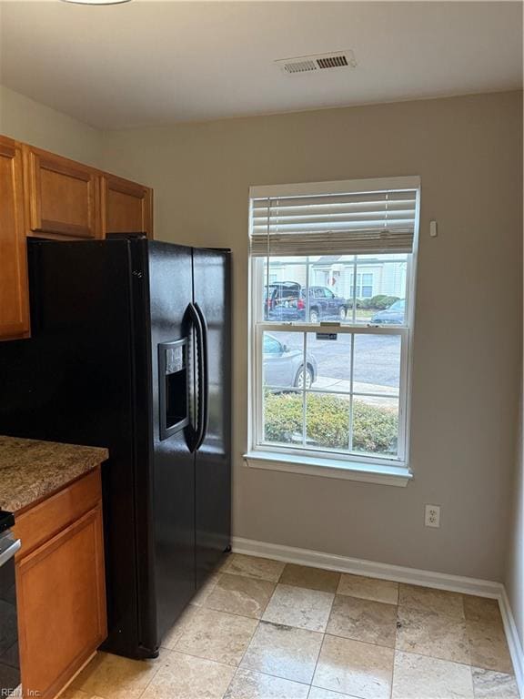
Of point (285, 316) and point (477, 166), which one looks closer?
point (477, 166)

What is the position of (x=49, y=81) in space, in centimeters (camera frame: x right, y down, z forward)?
(-92, -116, 213)

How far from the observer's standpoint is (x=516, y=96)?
218cm

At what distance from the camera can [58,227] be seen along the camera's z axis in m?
2.05

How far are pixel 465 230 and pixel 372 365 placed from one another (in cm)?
79

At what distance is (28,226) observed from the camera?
1.92 meters

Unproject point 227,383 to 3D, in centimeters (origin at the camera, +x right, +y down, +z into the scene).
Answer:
(-19, 19, 267)

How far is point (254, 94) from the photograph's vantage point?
2273mm

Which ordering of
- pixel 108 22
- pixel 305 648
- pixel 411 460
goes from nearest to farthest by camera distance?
pixel 108 22 → pixel 305 648 → pixel 411 460

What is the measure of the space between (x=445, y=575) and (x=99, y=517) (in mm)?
1735

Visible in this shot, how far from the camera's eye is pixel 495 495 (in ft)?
7.80

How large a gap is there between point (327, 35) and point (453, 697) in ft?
8.08

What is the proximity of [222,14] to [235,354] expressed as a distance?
5.19ft

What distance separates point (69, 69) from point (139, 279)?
3.16 feet

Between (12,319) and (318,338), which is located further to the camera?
(318,338)

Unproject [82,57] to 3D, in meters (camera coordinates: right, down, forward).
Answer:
(-0.70, -1.13, 1.91)

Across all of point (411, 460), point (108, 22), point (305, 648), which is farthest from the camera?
point (411, 460)

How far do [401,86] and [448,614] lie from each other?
2419 millimetres

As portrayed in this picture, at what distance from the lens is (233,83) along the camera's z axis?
215 centimetres

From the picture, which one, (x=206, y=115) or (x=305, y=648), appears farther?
(x=206, y=115)

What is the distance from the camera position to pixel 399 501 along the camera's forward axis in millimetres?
2529

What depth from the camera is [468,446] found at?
2391 millimetres

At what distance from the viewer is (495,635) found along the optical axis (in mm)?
2162
